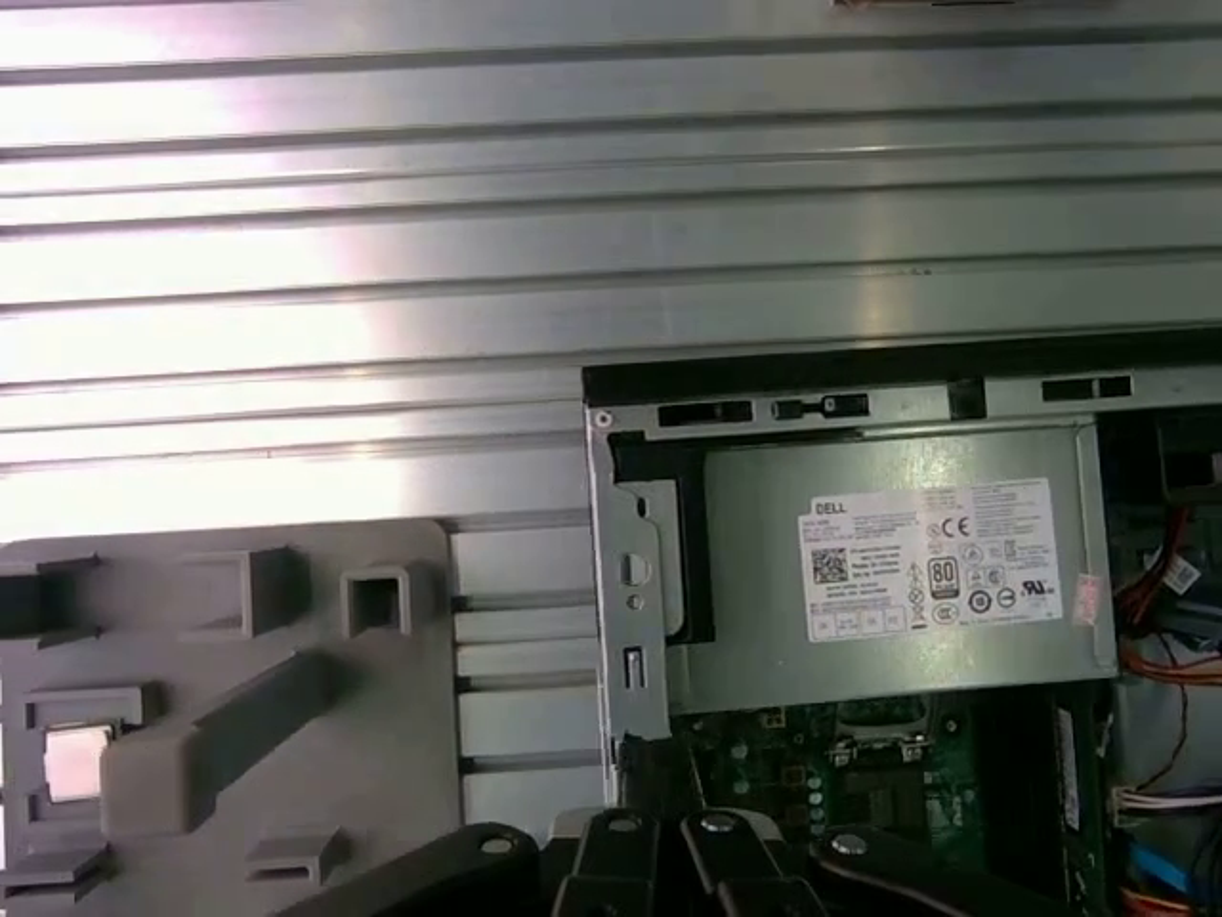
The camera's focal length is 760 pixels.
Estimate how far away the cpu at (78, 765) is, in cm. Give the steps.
True span ≈ 3.3 cm
Edge pixels: (78, 726), (78, 799)
Span in the image = 799 - 726 = 73 px
Distance from the camera = focal length * true span / span in the image = 760 * 3.3 / 73 = 34.4 cm
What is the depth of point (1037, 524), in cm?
22.4
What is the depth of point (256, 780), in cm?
36.3
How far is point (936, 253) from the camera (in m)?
0.39
